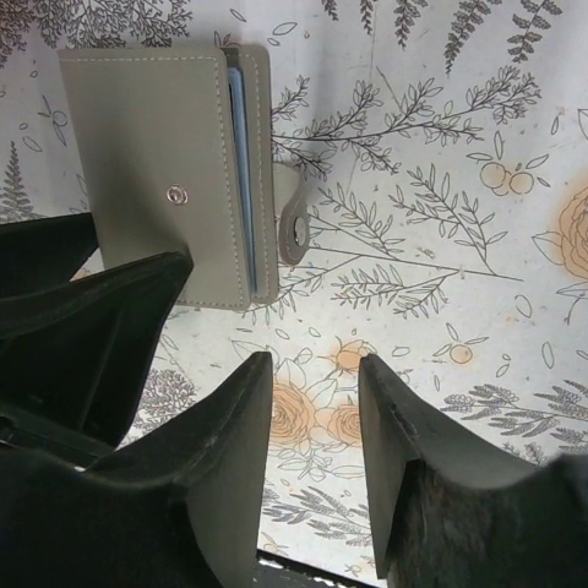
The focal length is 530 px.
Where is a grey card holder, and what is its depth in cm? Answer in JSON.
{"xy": [173, 143], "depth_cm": 20.1}
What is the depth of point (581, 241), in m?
0.195
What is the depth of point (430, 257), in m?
0.212
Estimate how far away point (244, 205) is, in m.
0.210
